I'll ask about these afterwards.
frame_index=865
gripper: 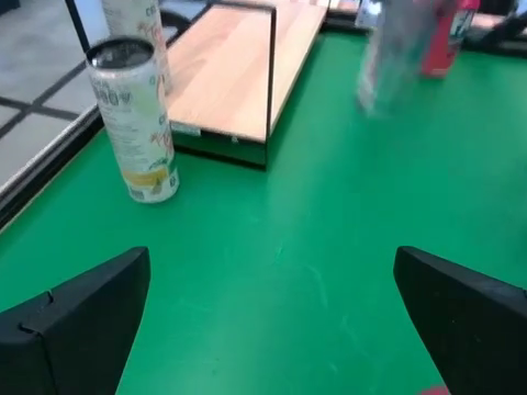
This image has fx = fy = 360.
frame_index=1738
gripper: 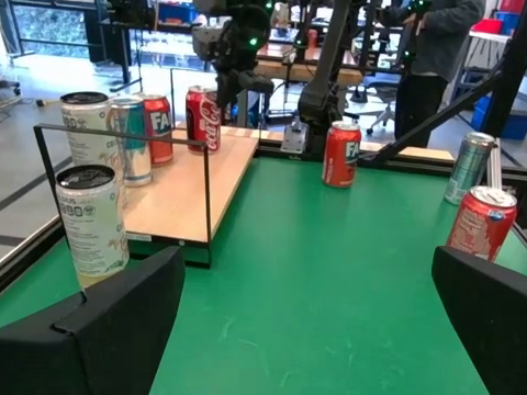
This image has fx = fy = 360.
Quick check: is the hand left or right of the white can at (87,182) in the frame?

Right

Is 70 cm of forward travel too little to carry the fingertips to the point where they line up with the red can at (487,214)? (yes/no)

No

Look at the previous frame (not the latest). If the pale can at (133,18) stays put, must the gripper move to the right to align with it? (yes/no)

No

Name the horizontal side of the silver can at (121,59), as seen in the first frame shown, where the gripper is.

Right

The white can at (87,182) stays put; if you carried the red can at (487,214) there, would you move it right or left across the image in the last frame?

Left

